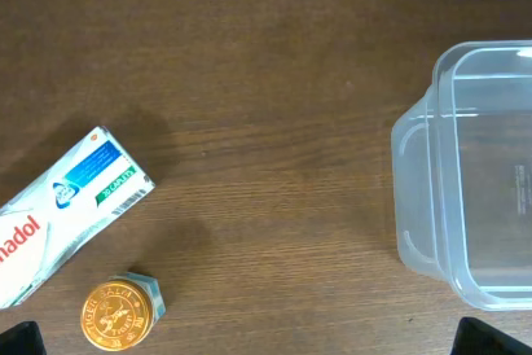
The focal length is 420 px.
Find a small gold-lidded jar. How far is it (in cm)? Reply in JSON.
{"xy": [123, 310], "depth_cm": 23.4}
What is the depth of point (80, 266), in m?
0.288
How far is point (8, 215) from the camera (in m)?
0.257
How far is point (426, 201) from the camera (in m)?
0.294
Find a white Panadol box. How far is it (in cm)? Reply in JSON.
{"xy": [11, 253], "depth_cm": 25.5}
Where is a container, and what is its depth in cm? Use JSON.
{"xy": [528, 140], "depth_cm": 30.8}
